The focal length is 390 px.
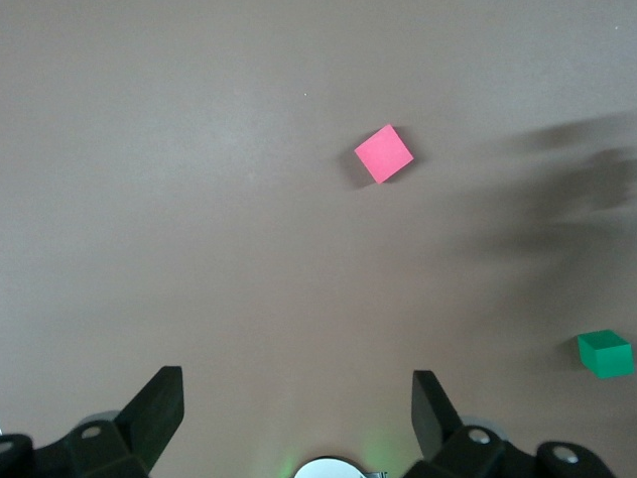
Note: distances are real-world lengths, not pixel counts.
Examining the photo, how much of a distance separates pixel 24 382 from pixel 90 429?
2.805 ft

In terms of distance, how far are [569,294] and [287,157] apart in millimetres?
494

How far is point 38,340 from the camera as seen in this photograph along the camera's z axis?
727 mm

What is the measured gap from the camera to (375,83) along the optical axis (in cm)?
57.5

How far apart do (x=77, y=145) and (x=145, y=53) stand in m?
0.19

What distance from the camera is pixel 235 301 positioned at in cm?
66.9

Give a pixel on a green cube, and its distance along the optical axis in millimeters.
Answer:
(605, 354), 573 millimeters

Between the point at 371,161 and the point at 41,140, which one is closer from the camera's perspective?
the point at 371,161

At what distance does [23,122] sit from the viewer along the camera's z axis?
2.112ft

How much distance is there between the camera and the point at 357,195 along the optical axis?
0.61 meters

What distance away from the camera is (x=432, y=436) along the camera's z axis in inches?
4.83

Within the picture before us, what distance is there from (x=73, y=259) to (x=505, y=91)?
75.4 centimetres

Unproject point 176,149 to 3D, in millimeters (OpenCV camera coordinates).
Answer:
(-226, -142, 626)

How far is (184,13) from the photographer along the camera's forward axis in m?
0.58

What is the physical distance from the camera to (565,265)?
598mm

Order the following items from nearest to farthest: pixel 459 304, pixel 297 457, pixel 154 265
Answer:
pixel 459 304, pixel 154 265, pixel 297 457

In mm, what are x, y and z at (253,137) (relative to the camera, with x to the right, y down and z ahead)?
(-101, -157, 610)

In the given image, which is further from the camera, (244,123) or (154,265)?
(154,265)
